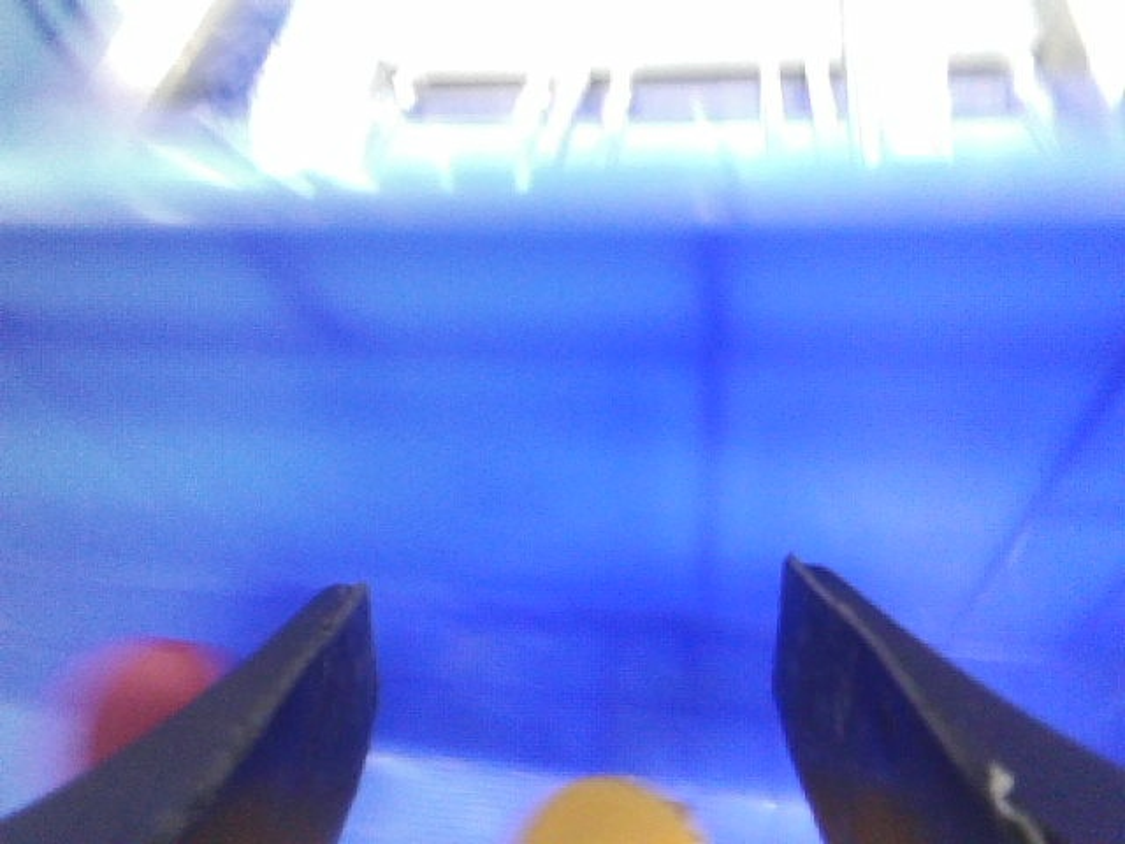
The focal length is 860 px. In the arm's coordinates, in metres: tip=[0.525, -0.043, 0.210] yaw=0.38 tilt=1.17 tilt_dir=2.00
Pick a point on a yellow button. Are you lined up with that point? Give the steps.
Yellow button: at (607, 814)
Where the gripper would land, going straight down: (625, 825)
Error right in the image ≈ -0.003 m
Error up in the image ≈ 0.001 m
Image right, in the arm's axes = (cos(yaw), sin(yaw)) = (cos(0.38), sin(0.38)) = (0.929, 0.371)
Image up, in the arm's axes = (-sin(yaw), cos(yaw)) = (-0.371, 0.929)
Move = error right * image right + error up * image up = -0.003 * (0.929, 0.371) + 0.001 * (-0.371, 0.929) = (-0.003, 0.000) m
Target = tip + move = (0.525, -0.043) + (-0.003, 0.000) = (0.522, -0.043) m
Length of the move = sqrt((-0.003)^2 + 0.000^2) = 0.003 m
Lined up (within 0.02 m)? 0.003 < 0.02, so yes
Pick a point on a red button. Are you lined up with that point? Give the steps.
Red button: at (132, 695)
Where the gripper would land, going straight down: (625, 825)
Error right in the image ≈ -0.106 m
Error up in the image ≈ 0.034 m
Image right, in the arm's axes = (cos(yaw), sin(yaw)) = (cos(0.38), sin(0.38)) = (0.929, 0.371)
Image up, in the arm's axes = (-sin(yaw), cos(yaw)) = (-0.371, 0.929)
Move = error right * image right + error up * image up = -0.106 * (0.929, 0.371) + 0.034 * (-0.371, 0.929) = (-0.111, -0.008) m
Target = tip + move = (0.525, -0.043) + (-0.111, -0.008) = (0.414, -0.051) m
Length of the move = sqrt((-0.111)^2 + (-0.008)^2) = 0.111 m
Lined up (within 0.02 m)? 0.111 >= 0.02, so no
